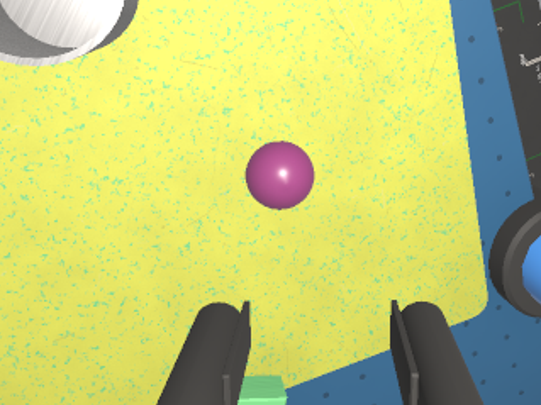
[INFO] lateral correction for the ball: left 2.2cm
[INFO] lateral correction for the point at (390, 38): right 4.4cm
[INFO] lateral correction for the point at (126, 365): left 12.1cm
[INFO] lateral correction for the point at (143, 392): left 11.3cm
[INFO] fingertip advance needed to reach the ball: 14.4cm
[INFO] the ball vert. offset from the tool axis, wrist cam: up 0.3cm
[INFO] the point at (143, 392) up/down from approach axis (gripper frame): down 14.5cm
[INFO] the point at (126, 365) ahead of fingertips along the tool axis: 16.3cm
